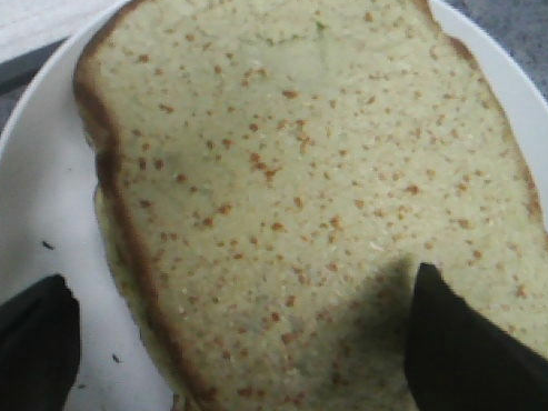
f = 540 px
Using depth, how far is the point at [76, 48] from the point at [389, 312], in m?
0.100 m.
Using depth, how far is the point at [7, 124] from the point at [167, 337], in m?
0.069 m.
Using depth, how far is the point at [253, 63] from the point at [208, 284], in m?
0.050 m.
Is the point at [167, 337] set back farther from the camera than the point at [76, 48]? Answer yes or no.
No.
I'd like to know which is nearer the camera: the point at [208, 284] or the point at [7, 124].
The point at [208, 284].
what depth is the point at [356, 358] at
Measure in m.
0.119 m.
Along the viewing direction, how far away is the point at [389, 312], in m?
0.121 m.
